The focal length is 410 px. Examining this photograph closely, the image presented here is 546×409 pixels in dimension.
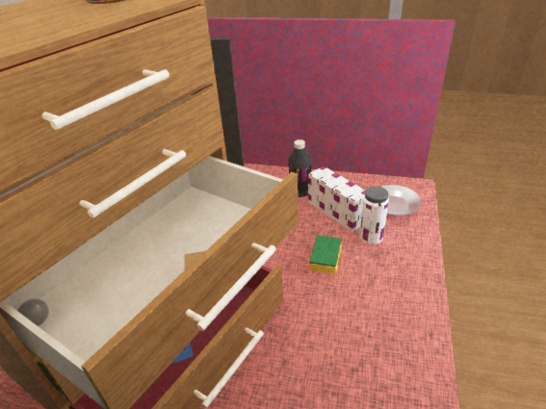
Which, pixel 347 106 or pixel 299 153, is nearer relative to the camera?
pixel 299 153

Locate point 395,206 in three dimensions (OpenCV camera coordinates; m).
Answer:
(0.349, 0.005, 1.178)

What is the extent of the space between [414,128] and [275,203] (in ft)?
3.371

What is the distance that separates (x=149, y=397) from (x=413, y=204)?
0.827 meters

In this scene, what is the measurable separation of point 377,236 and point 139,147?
660mm

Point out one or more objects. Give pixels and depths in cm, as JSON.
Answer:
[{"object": "jar", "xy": [374, 215], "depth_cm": 100.1}, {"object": "bottle", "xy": [300, 166], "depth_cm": 117.8}, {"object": "sponge", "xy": [325, 254], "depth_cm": 100.1}, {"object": "box", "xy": [336, 197], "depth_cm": 110.0}]

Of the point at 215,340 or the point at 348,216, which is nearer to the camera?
the point at 215,340

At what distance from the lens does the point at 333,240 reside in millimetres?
1040

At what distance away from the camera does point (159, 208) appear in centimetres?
80.4

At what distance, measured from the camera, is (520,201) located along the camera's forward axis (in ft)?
8.103

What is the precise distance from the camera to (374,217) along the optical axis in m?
1.006

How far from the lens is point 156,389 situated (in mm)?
771

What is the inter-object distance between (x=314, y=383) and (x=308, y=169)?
1.990 feet

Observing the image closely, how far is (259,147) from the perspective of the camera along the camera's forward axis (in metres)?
1.714

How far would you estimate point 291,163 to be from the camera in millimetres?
1185

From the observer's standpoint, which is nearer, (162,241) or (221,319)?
(162,241)

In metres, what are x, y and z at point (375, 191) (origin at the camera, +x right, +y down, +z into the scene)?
(0.247, -0.033, 0.999)

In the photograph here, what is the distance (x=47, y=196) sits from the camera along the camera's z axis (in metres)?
0.495
